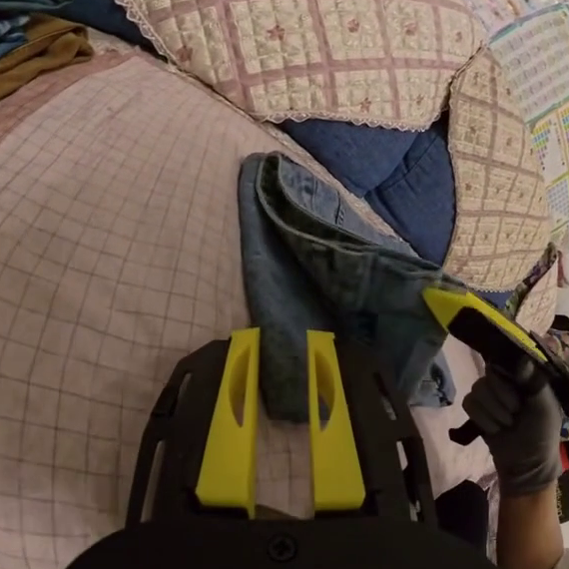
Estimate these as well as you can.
Operator: depth of the surface at (340, 461)
Use cm.
Robot: 6.3cm
Operator: Camera distance of the surface at (389, 209)? Use cm.
Robot: 81.3cm
Operator: What's the z-distance of the surface at (105, 197) from the camera? Use cm.
Robot: 20.9cm
